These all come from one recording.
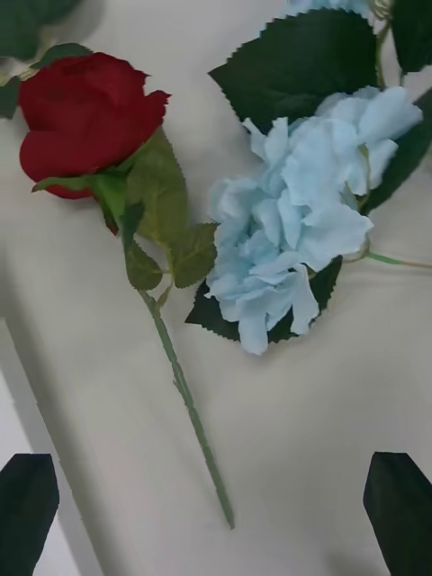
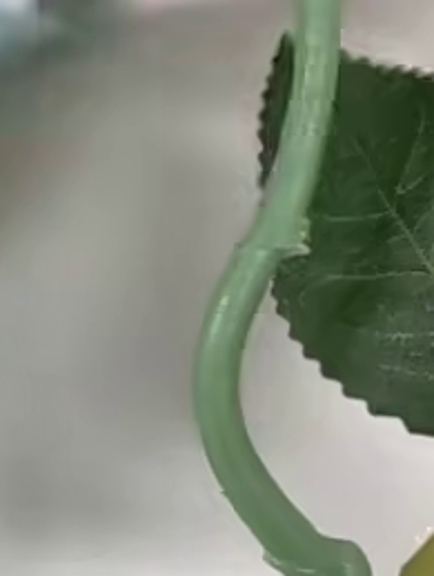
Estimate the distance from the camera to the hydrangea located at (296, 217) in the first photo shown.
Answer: 18.7 cm
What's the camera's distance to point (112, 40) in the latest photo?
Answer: 16.5 cm
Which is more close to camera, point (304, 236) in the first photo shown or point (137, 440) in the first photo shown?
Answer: Point (304, 236) in the first photo shown
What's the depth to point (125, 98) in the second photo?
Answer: 16.6 cm
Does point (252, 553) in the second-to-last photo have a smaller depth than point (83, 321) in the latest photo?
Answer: No
